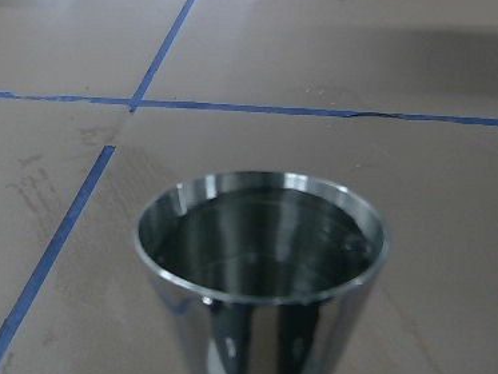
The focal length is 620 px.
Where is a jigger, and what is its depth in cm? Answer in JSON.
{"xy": [263, 259], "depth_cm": 16.8}
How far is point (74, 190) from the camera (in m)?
0.498
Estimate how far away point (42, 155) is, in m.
0.539
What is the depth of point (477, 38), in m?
0.666
